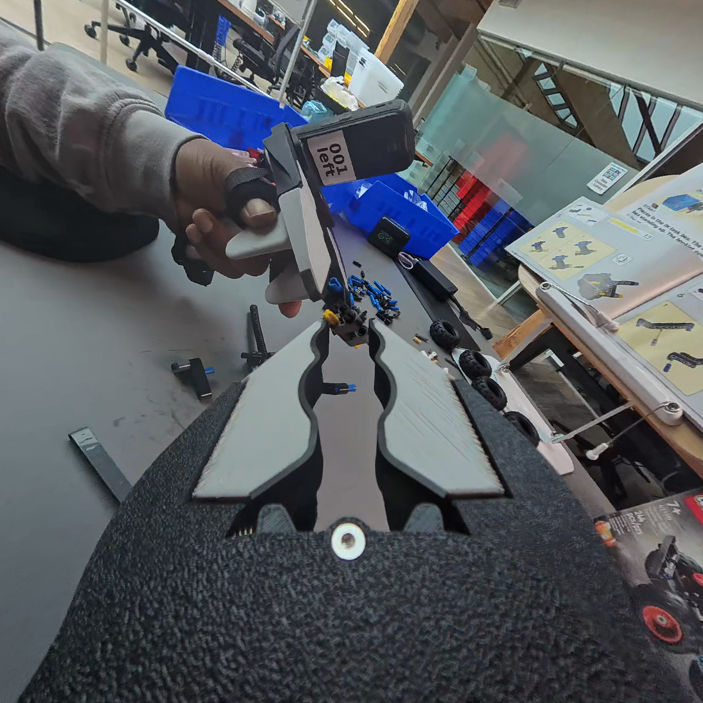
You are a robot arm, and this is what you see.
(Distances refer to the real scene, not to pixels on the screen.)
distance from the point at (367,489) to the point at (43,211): 33.0 cm
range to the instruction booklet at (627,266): 36.7 cm
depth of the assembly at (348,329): 14.1 cm
